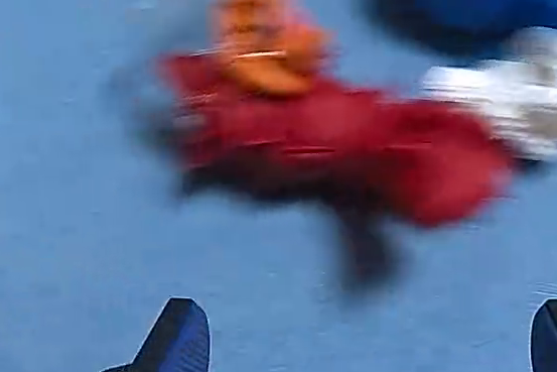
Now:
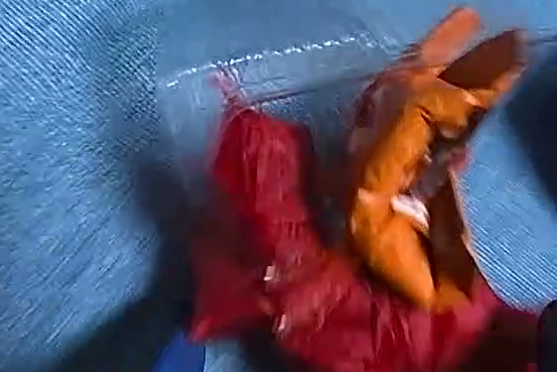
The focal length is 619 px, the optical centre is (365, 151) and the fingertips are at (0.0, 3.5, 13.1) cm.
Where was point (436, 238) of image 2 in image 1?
[292, 70]
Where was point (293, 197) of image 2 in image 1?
[210, 86]
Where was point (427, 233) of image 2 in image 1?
[285, 61]
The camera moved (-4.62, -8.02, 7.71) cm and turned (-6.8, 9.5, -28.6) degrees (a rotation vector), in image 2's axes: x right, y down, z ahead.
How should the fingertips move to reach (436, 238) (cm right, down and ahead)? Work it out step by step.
Same point in image 1: (292, 70)
Lens distortion: small
Without the rotation = (292, 70) rotated by (6.8, -9.5, 28.6) degrees = (256, -59)
Parallax in y = -59 - 238 = -297 px
Pixels from centre = -59 - 151 = -210 px
Depth = (focal length * move down - pixels from centre * move ahead) / parallax = (619 * (-8.02) - (-210) * 7.71) / (-297) = (-4964.38 - (-1619.1)) / (-297) = -3345.28 / (-297) = 11.3 cm
Right of the camera = (x - centre x) * depth / focal length = (436 - 365) * 11.3 / 619 = 1.3 cm
Down from the camera = (y - centre y) * depth / focal length = (238 - 151) * 11.3 / 619 = 1.6 cm
From the fingertips = (right, down, depth) - fingertips = (1.3, 1.6, 11.3) - (0.0, 3.5, 13.1) = (1.3, -1.9, -1.8) cm
Is that point where the fingertips would close? no
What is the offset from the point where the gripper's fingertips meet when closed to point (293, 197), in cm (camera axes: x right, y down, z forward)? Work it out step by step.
Same point in image 1: (210, 86)
Lens distortion: small
Without the rotation = (210, 86) rotated by (6.8, -9.5, 28.6) degrees = (168, -91)
Parallax in y = -91 - 197 = -288 px
Pixels from centre = -91 - 151 = -242 px
Depth = (focal length * move down - pixels from centre * move ahead) / parallax = (619 * (-8.02) - (-242) * 7.71) / (-288) = (-4964.38 - (-1865.82)) / (-288) = -3098.56 / (-288) = 10.8 cm
Right of the camera = (x - centre x) * depth / focal length = (293 - 365) * 10.8 / 619 = -1.3 cm
Down from the camera = (y - centre y) * depth / focal length = (197 - 151) * 10.8 / 619 = 0.8 cm
From the fingertips = (right, down, depth) - fingertips = (-1.3, 0.8, 10.8) - (0.0, 3.5, 13.1) = (-1.3, -2.7, -2.3) cm
Is that point where the fingertips would close? no
